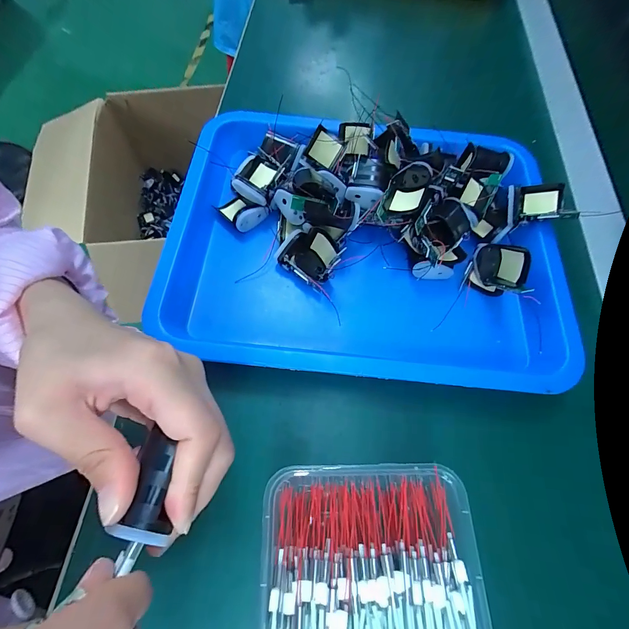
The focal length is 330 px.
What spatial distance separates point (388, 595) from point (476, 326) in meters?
0.20

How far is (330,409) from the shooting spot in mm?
259

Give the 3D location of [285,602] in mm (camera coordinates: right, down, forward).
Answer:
(-15, 144, 167)

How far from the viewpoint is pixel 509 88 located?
2.279ft

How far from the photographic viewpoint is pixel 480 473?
240 millimetres

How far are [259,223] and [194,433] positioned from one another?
0.743 feet

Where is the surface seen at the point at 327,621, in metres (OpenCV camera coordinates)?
(0.006, 0.149, 0.163)

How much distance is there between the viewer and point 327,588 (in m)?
0.17

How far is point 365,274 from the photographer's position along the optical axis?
304mm

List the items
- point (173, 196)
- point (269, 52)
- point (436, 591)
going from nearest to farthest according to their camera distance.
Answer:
point (436, 591) → point (269, 52) → point (173, 196)

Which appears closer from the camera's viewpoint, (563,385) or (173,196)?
(563,385)

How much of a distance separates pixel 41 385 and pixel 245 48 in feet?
2.38

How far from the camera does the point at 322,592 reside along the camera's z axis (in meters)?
0.17

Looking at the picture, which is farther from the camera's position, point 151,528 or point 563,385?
point 563,385

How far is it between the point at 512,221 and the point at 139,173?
1.13 metres

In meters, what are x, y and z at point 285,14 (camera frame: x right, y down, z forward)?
(-0.046, -0.478, 0.534)

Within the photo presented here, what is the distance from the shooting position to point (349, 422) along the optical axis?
25.6 centimetres

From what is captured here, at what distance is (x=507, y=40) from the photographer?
23.26 inches

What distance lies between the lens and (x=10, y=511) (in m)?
0.26

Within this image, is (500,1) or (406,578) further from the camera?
(500,1)

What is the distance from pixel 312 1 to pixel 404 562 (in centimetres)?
68.8

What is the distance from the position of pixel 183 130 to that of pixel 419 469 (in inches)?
43.31

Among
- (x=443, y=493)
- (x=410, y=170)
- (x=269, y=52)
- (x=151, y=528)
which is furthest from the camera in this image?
(x=269, y=52)
